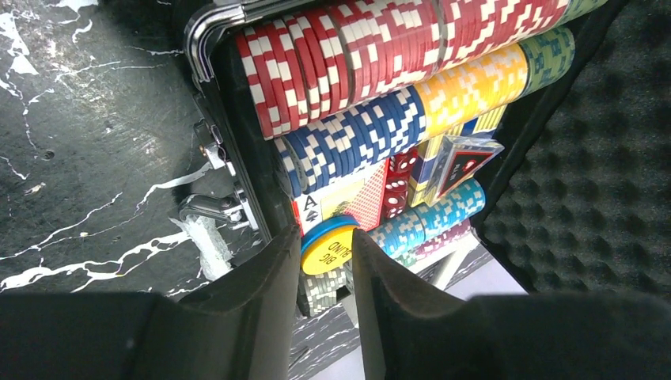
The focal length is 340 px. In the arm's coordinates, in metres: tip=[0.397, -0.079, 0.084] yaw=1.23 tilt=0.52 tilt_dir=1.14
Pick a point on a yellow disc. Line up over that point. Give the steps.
Yellow disc: pixel (327, 253)
Going straight down, the gripper lands at: (302, 200)
Error right in the image ≈ 0.017 m
Error up in the image ≈ -0.081 m
Image right, in the arm's axes = (cos(yaw), sin(yaw)) = (cos(1.23), sin(1.23)) = (0.334, 0.942)
Image up, in the arm's axes = (-sin(yaw), cos(yaw)) = (-0.942, 0.334)
Move = error right × image right + error up × image up = 0.017 × (0.334, 0.942) + (-0.081) × (-0.942, 0.334) = (0.082, -0.011) m
New position = tip + move = (0.397, -0.079) + (0.082, -0.011) = (0.479, -0.090) m
Distance to move = √(0.082² + (-0.011)²) = 0.083 m
Lined up before moving (within 0.02 m)? 0.083 ≥ 0.02, so no
